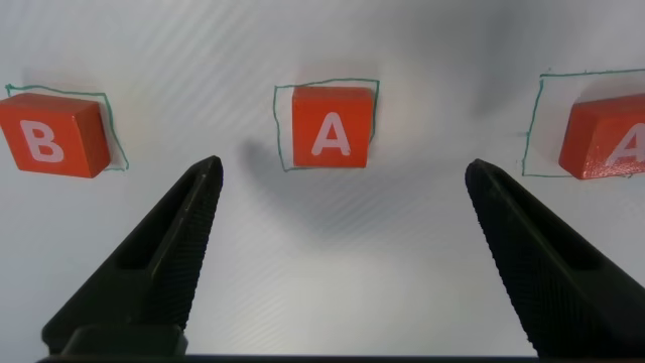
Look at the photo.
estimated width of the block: 1.2 inches
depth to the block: 4.9 inches
